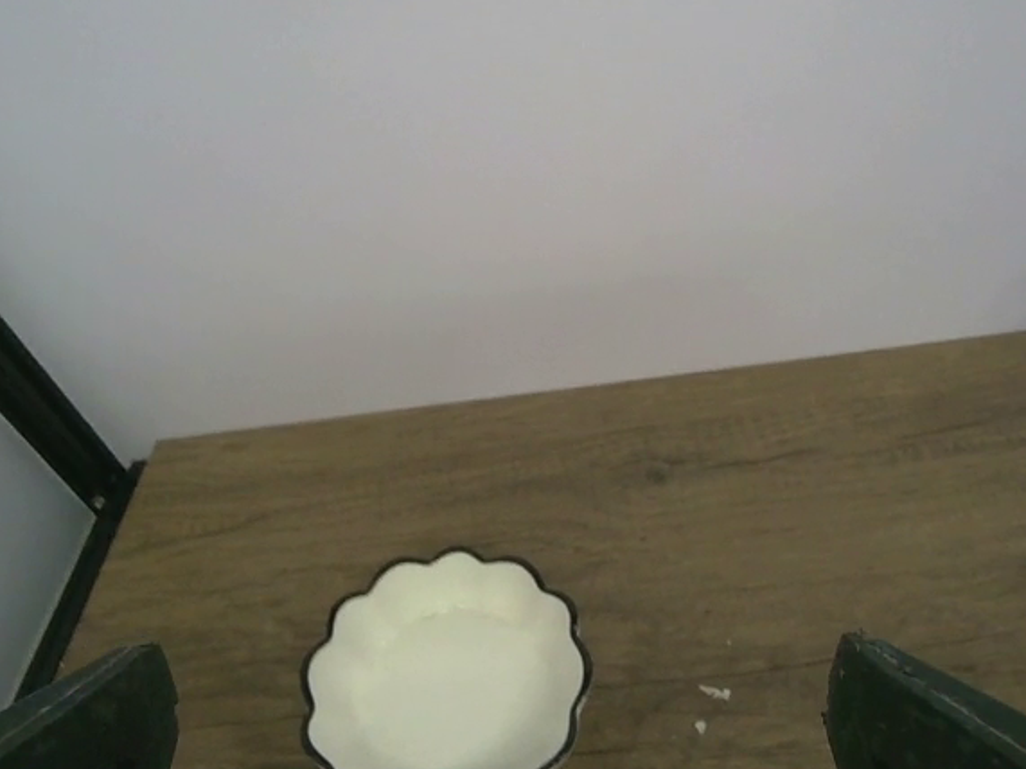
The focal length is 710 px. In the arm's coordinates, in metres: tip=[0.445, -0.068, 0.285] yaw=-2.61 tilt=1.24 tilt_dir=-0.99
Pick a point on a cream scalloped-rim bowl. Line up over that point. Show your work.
Cream scalloped-rim bowl: at (448, 689)
Spot straight below the gripper: below the image
Gap right in the image ~ -0.064 m
Gap up in the image ~ 0.126 m
Image right, in the arm's axes = (cos(yaw), sin(yaw)) = (cos(-2.61), sin(-2.61)) = (-0.862, -0.507)
Image up, in the arm's axes = (-sin(yaw), cos(yaw)) = (0.507, -0.862)
Move = gap right * image right + gap up * image up = -0.064 * (-0.862, -0.507) + 0.126 * (0.507, -0.862) = (0.119, -0.076) m
Goal = tip + move = (0.445, -0.068) + (0.119, -0.076) = (0.564, -0.144) m
Length of the move = sqrt(0.119**2 + (-0.076)**2) = 0.141 m
Lined up before the move (within 0.02 m)? 0.141 >= 0.02, so no
